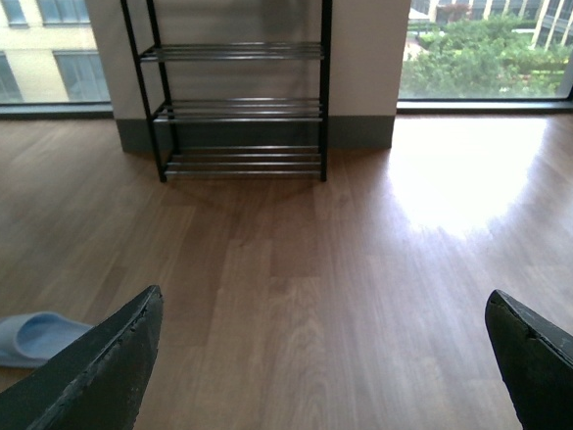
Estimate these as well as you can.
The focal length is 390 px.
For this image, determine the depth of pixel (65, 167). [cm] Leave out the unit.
132
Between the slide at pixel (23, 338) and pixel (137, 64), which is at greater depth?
pixel (137, 64)
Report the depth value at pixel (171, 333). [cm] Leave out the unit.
73
